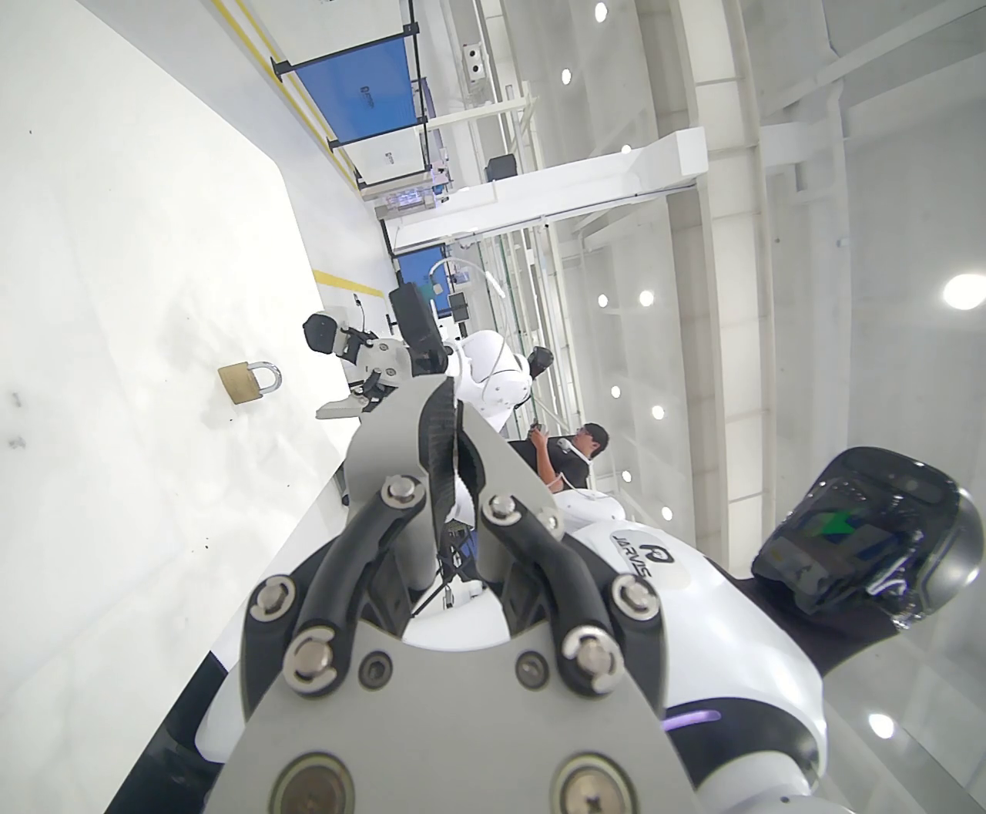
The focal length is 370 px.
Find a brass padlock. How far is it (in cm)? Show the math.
Position in the image: (241, 382)
Endpoints: (247, 362), (256, 399)
Size in the image = √((256 - 247)² + (399 - 362)²) = 38 px
True size ≈ 4.3 cm
Distance = focal length · true size / size in the image = 370 · 4.3 / 38 = 41.9 cm
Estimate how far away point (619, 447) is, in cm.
564.1
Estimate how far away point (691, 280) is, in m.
3.731
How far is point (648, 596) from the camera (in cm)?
7.2
